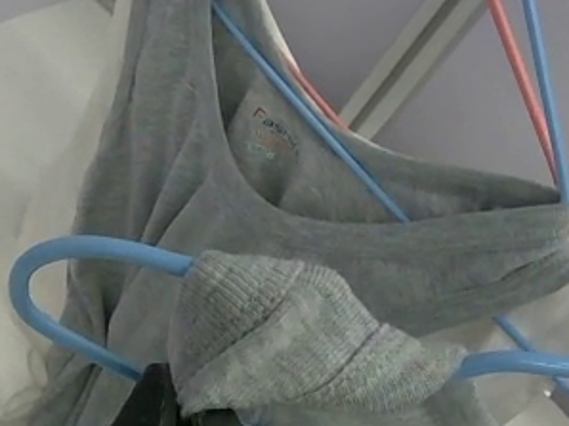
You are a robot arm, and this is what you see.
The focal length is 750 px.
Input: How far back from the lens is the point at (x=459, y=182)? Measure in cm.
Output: ~32 cm
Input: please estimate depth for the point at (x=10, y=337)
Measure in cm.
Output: ~49 cm
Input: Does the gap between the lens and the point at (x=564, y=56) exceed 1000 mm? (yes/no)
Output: no
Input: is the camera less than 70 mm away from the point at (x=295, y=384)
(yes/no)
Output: no
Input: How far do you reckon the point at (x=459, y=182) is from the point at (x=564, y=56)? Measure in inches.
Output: ~14 in
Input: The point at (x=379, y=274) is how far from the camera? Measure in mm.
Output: ~339 mm
